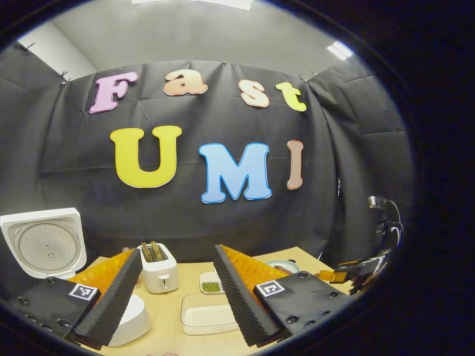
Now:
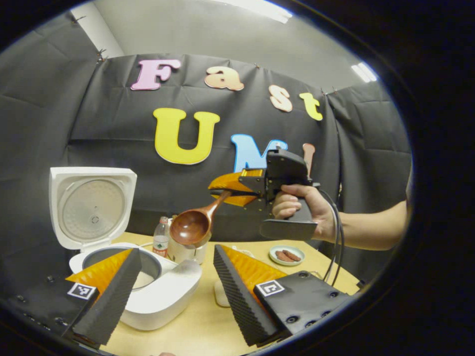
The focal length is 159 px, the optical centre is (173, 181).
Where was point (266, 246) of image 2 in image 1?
hidden
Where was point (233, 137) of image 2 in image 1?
[201, 148]
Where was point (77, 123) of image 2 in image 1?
[45, 156]
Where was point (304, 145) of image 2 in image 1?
[289, 142]
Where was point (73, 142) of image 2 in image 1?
[44, 175]
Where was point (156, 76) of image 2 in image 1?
[113, 94]
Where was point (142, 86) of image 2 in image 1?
[99, 107]
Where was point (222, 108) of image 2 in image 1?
[185, 117]
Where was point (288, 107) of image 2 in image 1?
[264, 102]
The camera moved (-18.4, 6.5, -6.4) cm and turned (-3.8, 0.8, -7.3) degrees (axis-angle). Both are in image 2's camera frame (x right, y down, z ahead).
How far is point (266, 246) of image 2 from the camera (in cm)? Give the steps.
Match in image 1: hidden, so can't triangulate
Depth ≈ 77.4 cm
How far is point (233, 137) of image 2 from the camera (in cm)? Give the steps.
Match in image 1: (201, 148)
Lens distortion: too large to triangulate
Depth ≈ 81.2 cm
